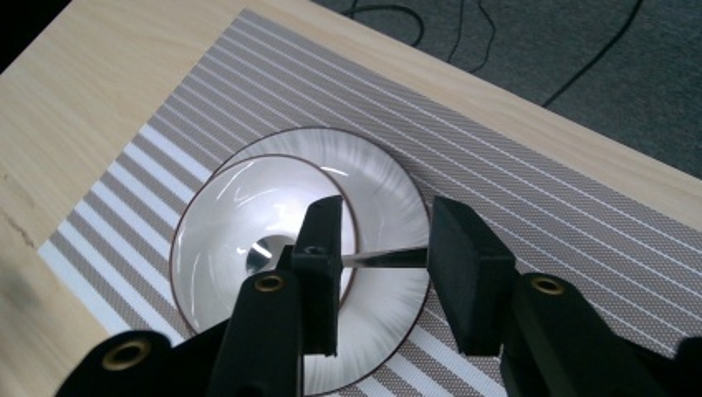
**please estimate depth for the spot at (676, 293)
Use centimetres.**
21.8cm.

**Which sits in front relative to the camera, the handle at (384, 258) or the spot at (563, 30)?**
The handle at (384, 258).

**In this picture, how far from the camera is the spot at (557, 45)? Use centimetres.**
102.8cm.

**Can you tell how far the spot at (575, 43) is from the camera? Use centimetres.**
101.9cm.

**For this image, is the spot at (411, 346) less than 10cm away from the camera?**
No.

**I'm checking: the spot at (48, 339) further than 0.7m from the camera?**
No.

